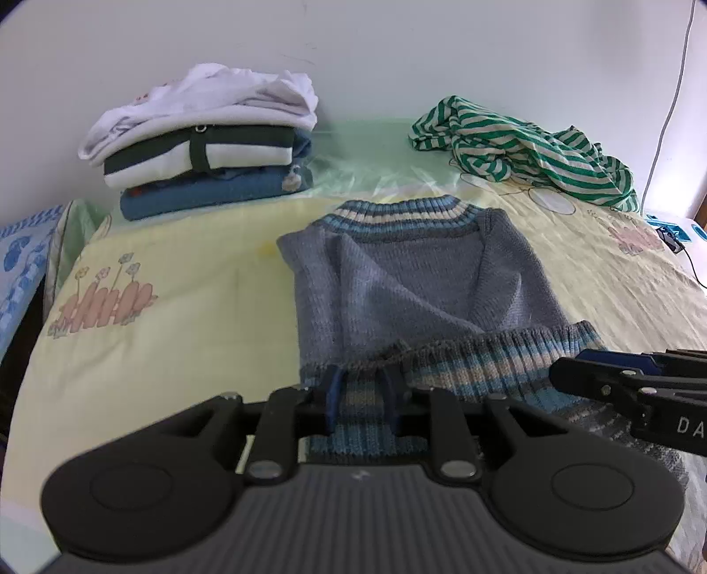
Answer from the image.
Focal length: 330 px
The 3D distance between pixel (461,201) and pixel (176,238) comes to 292 millimeters.
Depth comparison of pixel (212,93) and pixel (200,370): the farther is pixel (212,93).
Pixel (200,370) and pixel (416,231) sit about 200 millimeters from each other.
